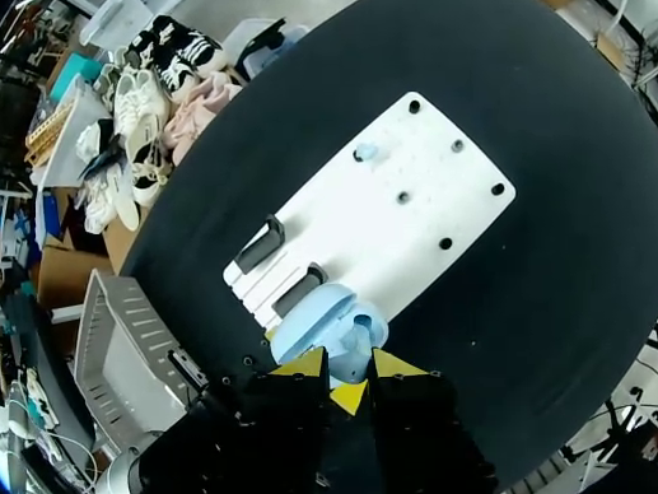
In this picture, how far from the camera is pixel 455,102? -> 24.4 cm.
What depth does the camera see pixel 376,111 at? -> 26.3 cm.
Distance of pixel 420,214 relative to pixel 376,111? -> 12.4 cm.
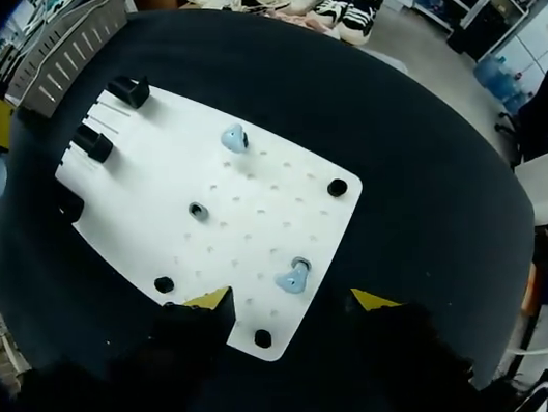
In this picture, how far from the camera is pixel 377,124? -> 18.1 cm.
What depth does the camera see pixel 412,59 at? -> 119.5 cm.
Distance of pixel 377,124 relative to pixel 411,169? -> 5.5 cm.
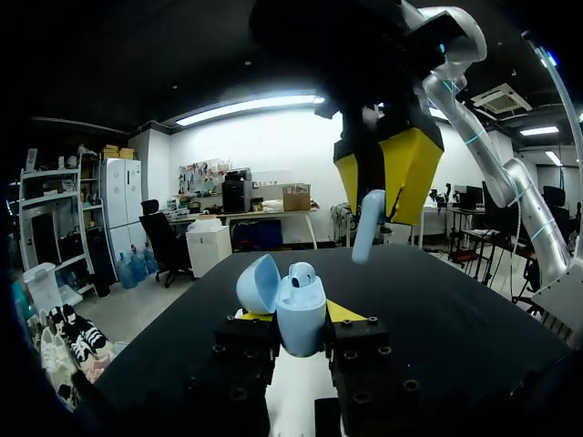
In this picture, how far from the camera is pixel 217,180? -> 302.4 cm.
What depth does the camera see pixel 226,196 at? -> 258.8 cm.
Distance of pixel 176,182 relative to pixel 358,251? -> 406.0 cm.
